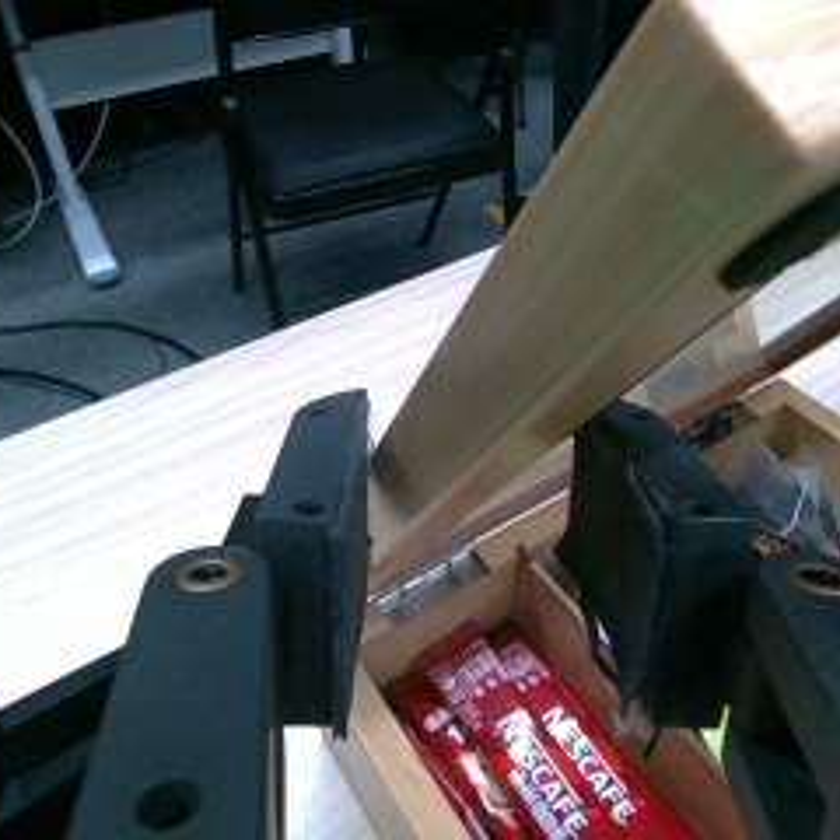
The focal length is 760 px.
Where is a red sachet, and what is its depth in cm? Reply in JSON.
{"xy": [456, 659], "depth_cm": 25.7}
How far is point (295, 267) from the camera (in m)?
1.691
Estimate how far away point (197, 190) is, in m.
1.988
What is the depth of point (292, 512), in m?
0.077
